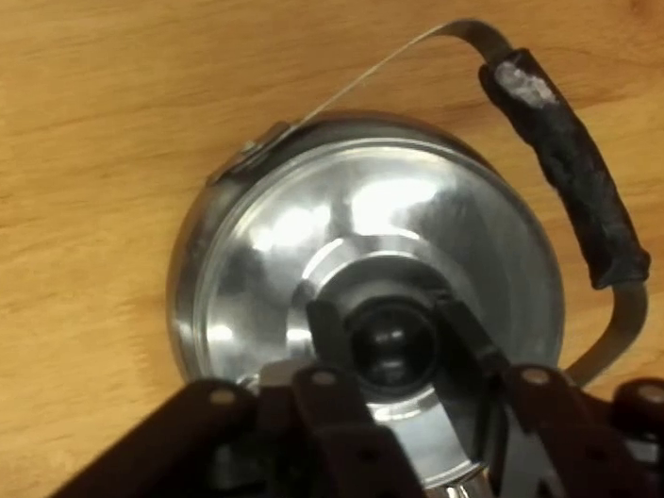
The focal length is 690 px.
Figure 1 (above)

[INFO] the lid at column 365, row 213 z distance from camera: 17.5 centimeters
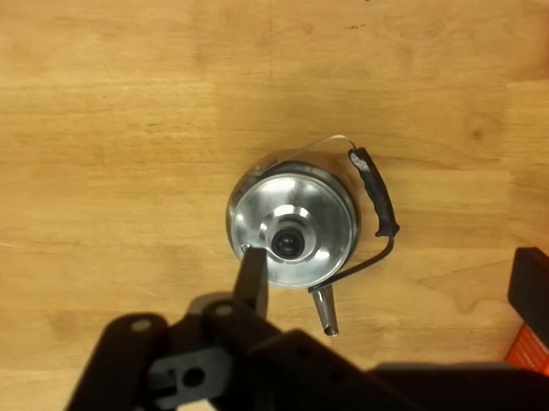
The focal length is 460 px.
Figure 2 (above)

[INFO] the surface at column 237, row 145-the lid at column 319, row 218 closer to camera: The lid at column 319, row 218
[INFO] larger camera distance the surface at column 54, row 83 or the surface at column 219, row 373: The surface at column 54, row 83
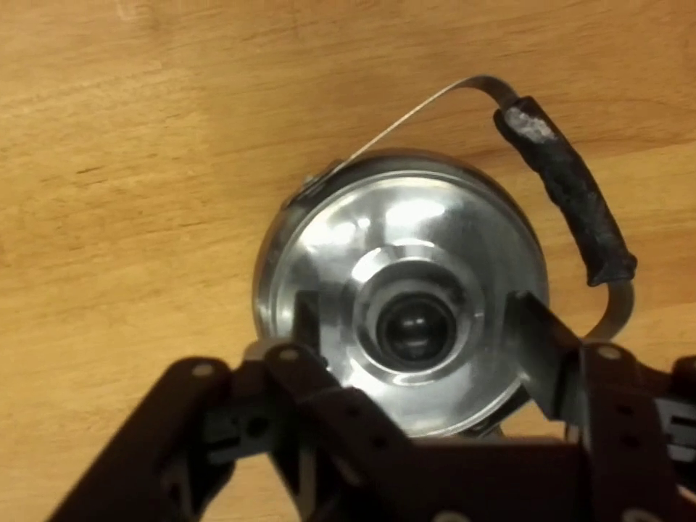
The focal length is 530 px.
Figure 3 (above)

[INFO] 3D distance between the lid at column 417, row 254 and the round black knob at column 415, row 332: 2.6 centimeters
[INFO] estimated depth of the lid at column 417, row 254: 17.7 centimeters
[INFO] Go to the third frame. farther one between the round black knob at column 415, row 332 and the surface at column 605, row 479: The round black knob at column 415, row 332
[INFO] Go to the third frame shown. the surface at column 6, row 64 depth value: 23.6 centimeters
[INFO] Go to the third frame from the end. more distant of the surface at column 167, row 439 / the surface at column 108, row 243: The surface at column 108, row 243
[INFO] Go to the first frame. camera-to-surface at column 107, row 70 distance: 23.6 centimeters
